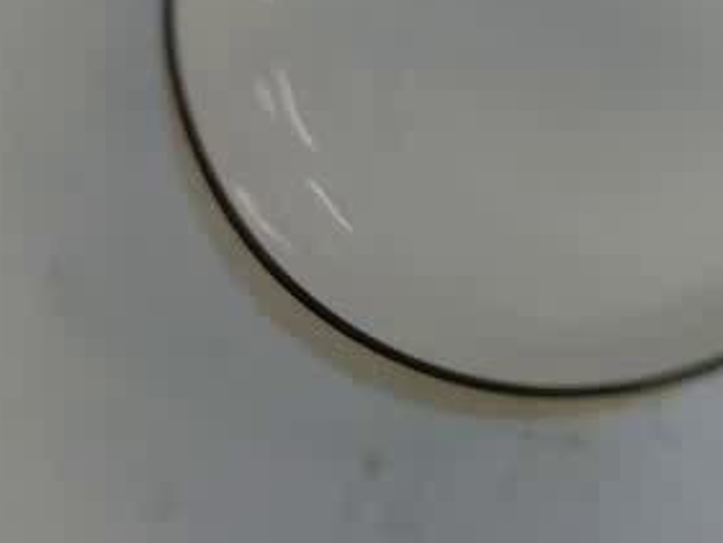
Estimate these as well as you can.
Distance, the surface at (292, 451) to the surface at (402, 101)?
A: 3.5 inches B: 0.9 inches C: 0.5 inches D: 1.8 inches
A
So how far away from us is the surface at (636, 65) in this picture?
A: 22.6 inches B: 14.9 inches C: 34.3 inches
B
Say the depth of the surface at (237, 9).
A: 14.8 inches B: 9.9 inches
A
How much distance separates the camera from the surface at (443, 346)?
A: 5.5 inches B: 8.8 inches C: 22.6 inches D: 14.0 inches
D
